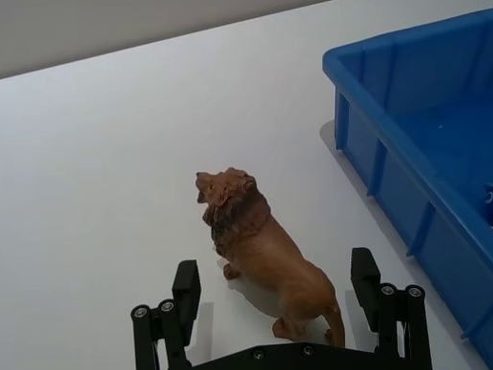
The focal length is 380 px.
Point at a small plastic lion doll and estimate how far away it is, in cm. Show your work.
Pixel: (261, 260)
Edge pixels: (199, 173), (309, 321)
Size in pixels = sqrt((309 - 199)^2 + (321 - 173)^2) = 184 px
Physical size: about 7.9 cm
Depth = focal length * physical size / size in pixels = 380 * 7.9 / 184 = 16.3 cm
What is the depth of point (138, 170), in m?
0.27
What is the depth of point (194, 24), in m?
0.43
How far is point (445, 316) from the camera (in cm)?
19.1
